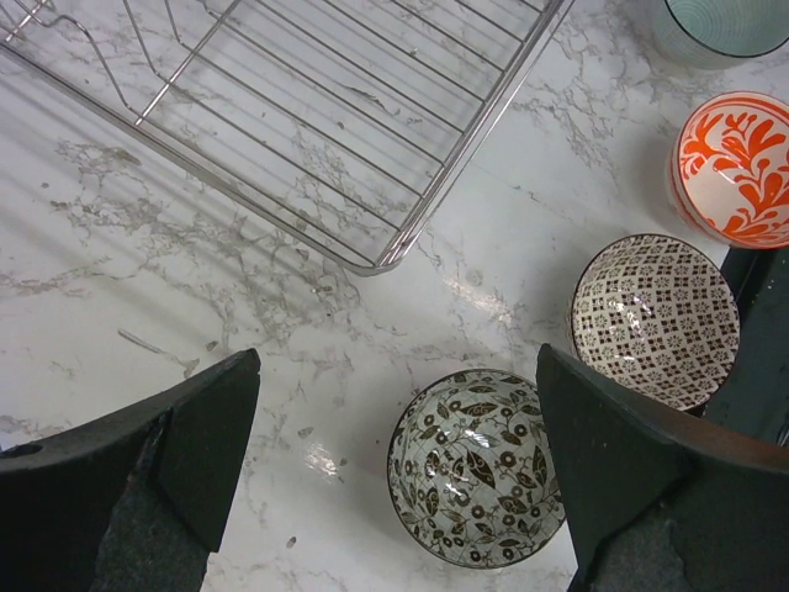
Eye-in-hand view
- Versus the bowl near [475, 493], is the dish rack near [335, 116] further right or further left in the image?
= left
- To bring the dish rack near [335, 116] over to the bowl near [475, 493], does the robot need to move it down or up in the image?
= down
